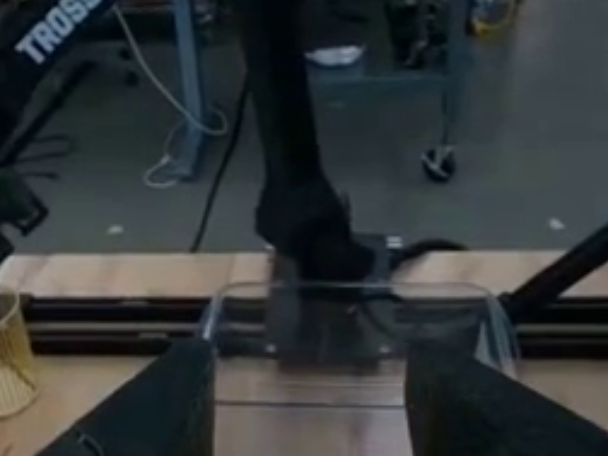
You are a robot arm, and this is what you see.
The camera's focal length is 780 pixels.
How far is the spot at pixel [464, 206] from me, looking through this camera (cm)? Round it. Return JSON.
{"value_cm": 272}
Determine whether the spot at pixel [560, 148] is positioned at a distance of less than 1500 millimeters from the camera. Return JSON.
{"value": false}
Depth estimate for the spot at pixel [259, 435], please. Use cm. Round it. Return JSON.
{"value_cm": 68}
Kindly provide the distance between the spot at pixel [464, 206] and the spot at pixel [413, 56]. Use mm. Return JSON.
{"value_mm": 593}
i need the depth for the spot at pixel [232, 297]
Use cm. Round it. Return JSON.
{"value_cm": 79}
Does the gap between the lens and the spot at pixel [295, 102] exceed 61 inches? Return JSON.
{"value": false}
